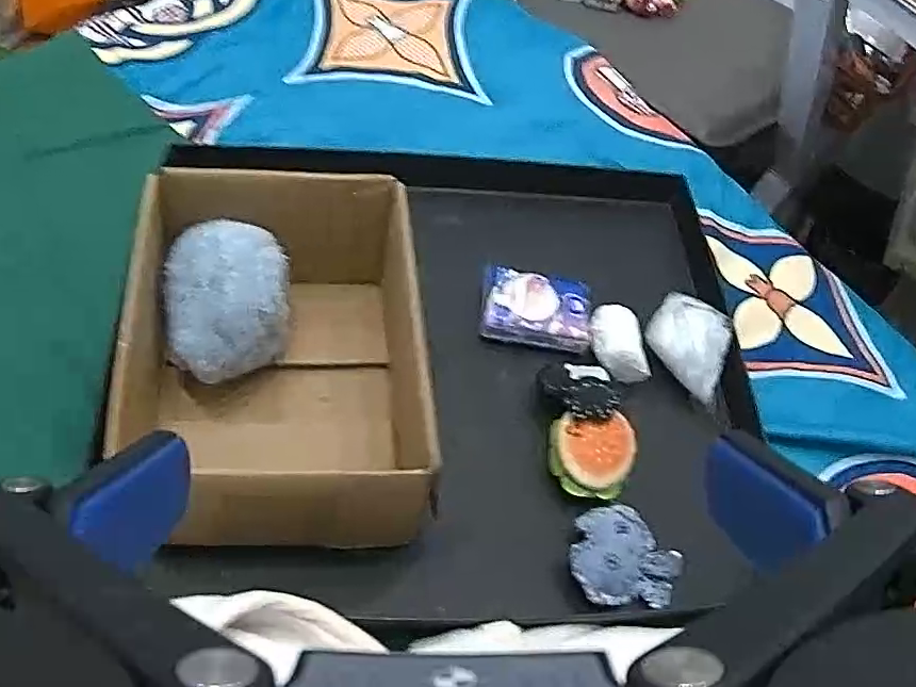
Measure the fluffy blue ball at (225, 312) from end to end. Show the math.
Real size ≈ 9.6 cm
Opposite edges: (225, 218), (225, 383)
Size in pixels = 383 − 218 = 165 px
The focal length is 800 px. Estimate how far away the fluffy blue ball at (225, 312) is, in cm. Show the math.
Depth = focal length × real size / size in pixels = 800 × 9.6 / 165 = 46.5 cm
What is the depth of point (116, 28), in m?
0.72
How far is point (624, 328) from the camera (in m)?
0.52
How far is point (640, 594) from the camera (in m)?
0.42
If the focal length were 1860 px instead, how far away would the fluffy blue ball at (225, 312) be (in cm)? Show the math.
Depth = focal length × real size / size in pixels = 1860 × 9.6 / 165 = 108.2 cm
